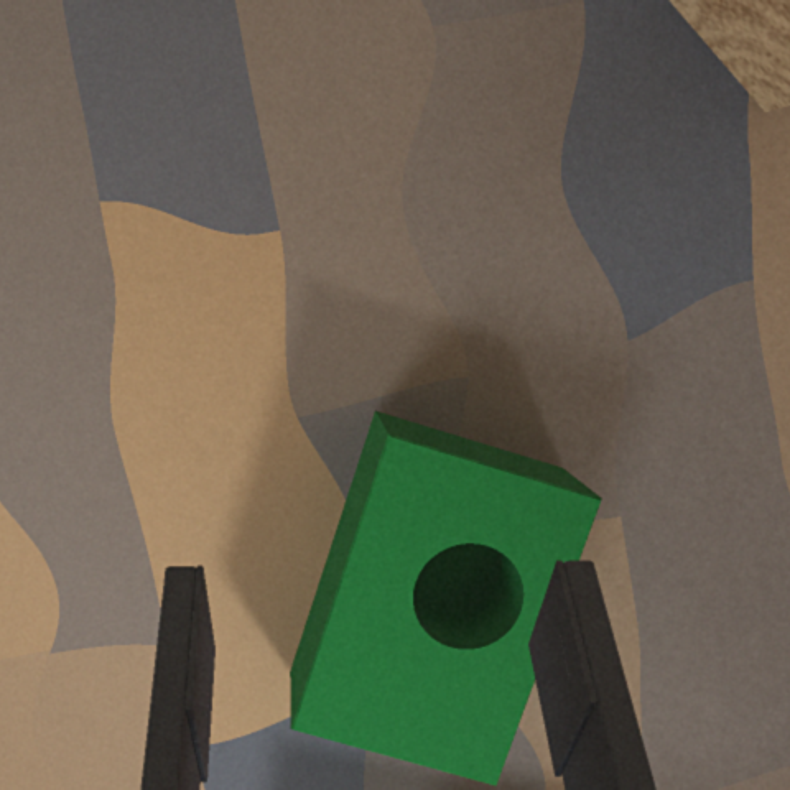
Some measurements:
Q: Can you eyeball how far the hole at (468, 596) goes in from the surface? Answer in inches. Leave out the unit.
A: 0.8
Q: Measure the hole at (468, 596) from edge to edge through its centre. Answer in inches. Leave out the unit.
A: 1.0
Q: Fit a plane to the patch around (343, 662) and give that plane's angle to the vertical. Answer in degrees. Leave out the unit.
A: 90
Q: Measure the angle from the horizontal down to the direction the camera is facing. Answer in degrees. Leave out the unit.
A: 79
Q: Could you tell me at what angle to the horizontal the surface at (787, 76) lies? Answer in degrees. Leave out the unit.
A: 90
